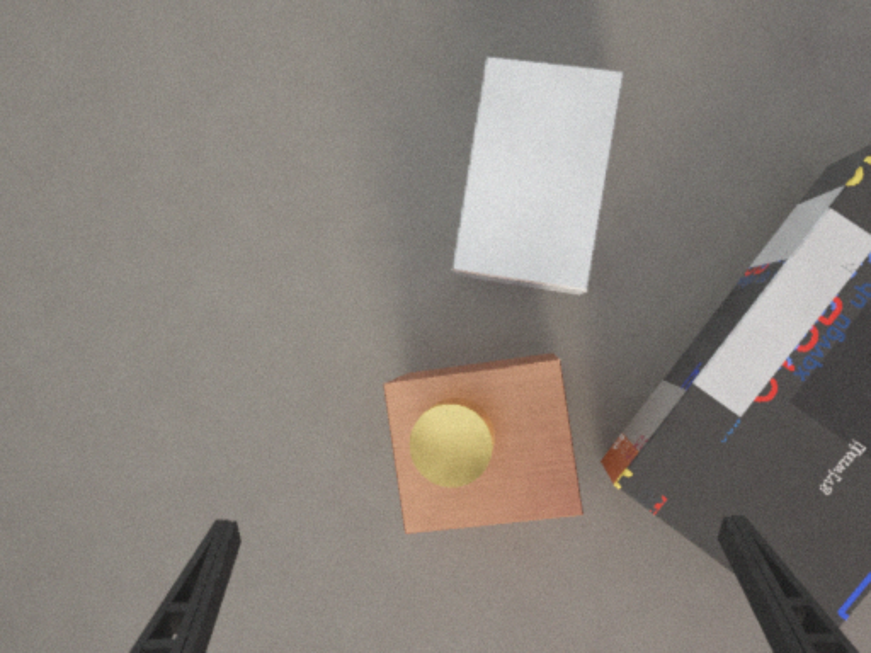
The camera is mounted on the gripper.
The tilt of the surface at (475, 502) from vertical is 90°.
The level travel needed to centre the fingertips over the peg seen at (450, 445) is 15 millimetres.
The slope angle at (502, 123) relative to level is 0°.
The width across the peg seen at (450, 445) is 29 millimetres.
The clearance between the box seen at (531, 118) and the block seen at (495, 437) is 27 millimetres.
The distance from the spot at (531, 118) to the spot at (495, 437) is 125 millimetres.
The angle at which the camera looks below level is 83°.
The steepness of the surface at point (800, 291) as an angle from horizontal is 0°.
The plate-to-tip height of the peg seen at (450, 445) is 20 millimetres.
